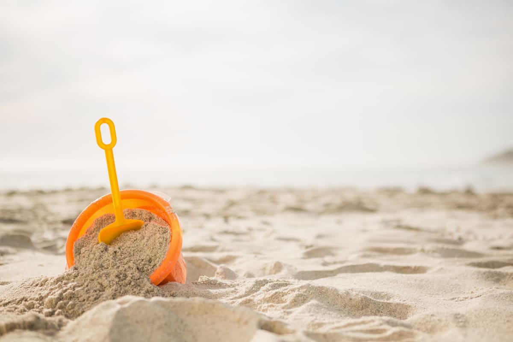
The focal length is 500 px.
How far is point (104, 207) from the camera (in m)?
0.813
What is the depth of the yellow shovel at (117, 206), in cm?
78.4
